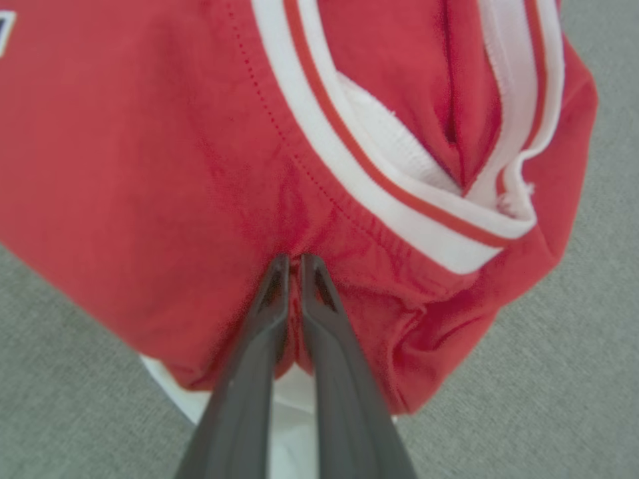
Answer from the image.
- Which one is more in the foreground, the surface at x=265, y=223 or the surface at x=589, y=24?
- the surface at x=265, y=223
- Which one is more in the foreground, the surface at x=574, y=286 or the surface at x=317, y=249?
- the surface at x=317, y=249
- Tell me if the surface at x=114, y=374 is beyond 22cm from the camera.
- no
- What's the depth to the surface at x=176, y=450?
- 10.2cm
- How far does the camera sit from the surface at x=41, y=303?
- 9.5cm
